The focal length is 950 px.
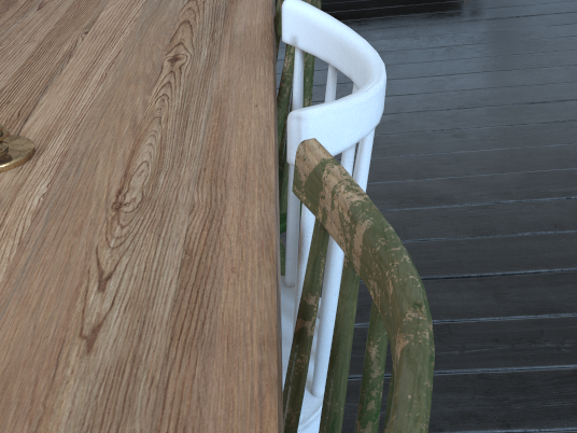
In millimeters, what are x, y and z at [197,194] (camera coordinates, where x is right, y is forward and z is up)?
(-99, 1044, 24)

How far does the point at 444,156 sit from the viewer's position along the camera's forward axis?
285 centimetres

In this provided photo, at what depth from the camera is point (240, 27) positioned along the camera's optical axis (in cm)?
164

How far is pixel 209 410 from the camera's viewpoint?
2.35 ft

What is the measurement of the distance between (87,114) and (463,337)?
3.42 feet

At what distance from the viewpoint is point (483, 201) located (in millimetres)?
2571

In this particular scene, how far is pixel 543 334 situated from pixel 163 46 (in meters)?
1.00

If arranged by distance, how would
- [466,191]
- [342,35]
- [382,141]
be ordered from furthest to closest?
[382,141] → [466,191] → [342,35]

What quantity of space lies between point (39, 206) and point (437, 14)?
3.44 m

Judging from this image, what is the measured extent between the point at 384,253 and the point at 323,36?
59 cm

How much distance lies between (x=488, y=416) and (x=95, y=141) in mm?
966

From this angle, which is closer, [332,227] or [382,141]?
[332,227]

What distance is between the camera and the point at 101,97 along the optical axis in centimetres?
137

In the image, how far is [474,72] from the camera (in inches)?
138

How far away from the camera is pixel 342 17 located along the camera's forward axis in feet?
14.2

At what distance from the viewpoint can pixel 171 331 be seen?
0.81 m

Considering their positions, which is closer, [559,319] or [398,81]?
[559,319]

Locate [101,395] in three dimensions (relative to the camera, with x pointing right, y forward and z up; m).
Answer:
(-0.14, 0.74, -0.13)

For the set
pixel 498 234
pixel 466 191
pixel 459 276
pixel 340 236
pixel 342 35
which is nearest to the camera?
pixel 340 236

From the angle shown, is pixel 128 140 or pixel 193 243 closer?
pixel 193 243

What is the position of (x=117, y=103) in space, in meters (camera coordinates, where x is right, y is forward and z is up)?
(-0.24, 1.34, 0.16)

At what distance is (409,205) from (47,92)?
1366 millimetres

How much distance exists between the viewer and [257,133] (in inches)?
46.7
